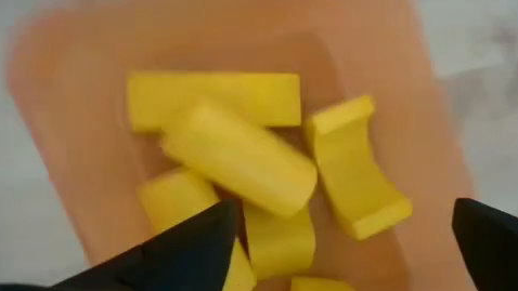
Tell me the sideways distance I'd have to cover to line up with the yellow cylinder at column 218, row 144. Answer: About 0.047 metres to the left.
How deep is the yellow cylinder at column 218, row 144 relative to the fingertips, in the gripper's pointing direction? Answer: 0.033 metres along the approach axis.
